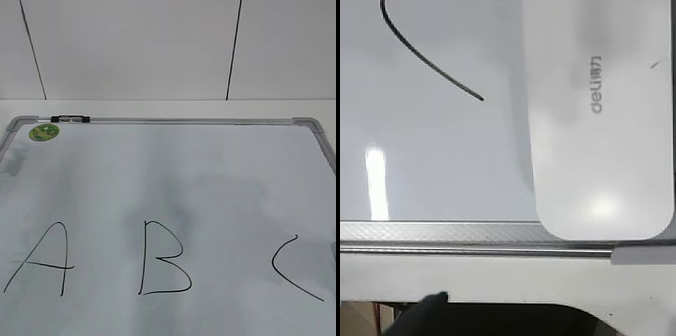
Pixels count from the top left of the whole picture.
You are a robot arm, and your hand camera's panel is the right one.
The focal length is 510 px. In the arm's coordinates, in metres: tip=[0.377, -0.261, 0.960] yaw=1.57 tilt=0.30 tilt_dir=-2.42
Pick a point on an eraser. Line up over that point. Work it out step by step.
Eraser: at (600, 120)
Going straight down, the gripper lands at: (620, 230)
Offset right in the image: about -0.008 m
Offset up in the image: about 0.046 m
Image right, in the arm's axes = (cos(yaw), sin(yaw)) = (cos(1.57), sin(1.57)) = (0.001, 1.000)
Image up, in the arm's axes = (-sin(yaw), cos(yaw)) = (-1.000, 0.001)
Move = offset right * image right + offset up * image up = -0.008 * (0.001, 1.000) + 0.046 * (-1.000, 0.001) = (-0.046, -0.008) m
Goal = tip + move = (0.377, -0.261) + (-0.046, -0.008) = (0.331, -0.269) m
Length of the move = sqrt((-0.046)^2 + (-0.008)^2) = 0.047 m
Lined up to begin with (within 0.02 m)? 0.047 >= 0.02, so no
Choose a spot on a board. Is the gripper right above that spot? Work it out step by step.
Board: at (485, 163)
Going straight down, the gripper lands at: (620, 230)
Offset right in the image: about -0.070 m
Offset up in the image: about 0.024 m
Image right, in the arm's axes = (cos(yaw), sin(yaw)) = (cos(1.57), sin(1.57)) = (0.001, 1.000)
Image up, in the arm's axes = (-sin(yaw), cos(yaw)) = (-1.000, 0.001)
Move = offset right * image right + offset up * image up = -0.070 * (0.001, 1.000) + 0.024 * (-1.000, 0.001) = (-0.024, -0.070) m
Goal = tip + move = (0.377, -0.261) + (-0.024, -0.070) = (0.353, -0.331) m
Length of the move = sqrt((-0.024)^2 + (-0.070)^2) = 0.074 m
Lined up (within 0.02 m)? 0.074 >= 0.02, so no
